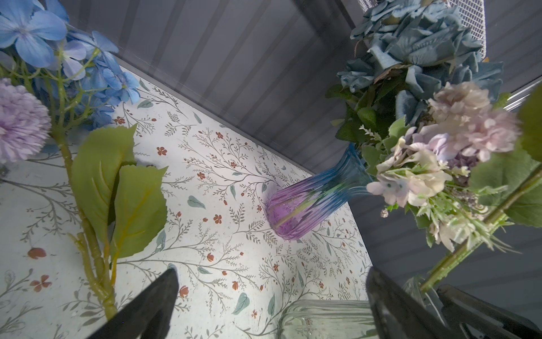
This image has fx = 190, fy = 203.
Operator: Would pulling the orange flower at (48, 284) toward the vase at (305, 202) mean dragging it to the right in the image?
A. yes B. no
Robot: A
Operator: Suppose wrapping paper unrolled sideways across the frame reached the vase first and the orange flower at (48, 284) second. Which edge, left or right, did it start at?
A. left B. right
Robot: B
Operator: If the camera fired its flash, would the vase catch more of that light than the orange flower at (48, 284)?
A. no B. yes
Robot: A
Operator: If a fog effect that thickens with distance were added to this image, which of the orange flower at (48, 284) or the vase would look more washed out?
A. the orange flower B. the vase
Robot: B
